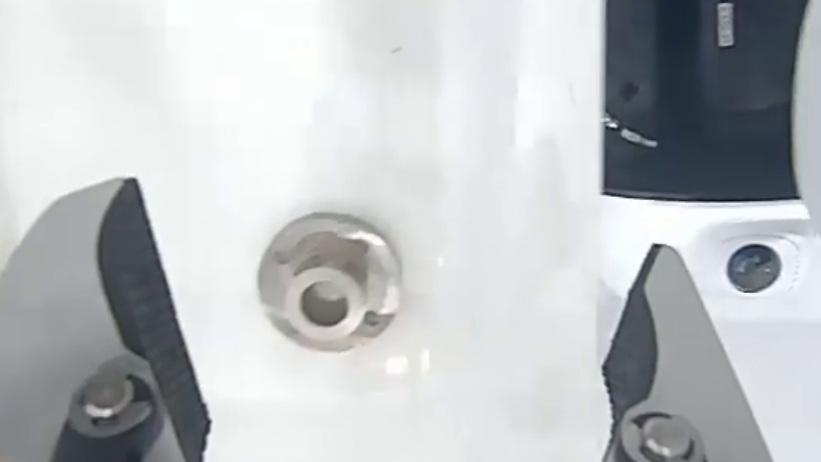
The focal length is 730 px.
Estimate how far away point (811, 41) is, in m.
0.330
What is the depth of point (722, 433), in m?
0.092
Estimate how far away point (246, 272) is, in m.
0.292
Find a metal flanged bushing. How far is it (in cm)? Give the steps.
Position in the image: (331, 276)
Edges: (258, 282), (400, 282)
Size in the image = 400 - 258 = 142 px
True size ~ 5.5 cm
Depth = focal length * true size / size in the image = 730 * 5.5 / 142 = 28.3 cm
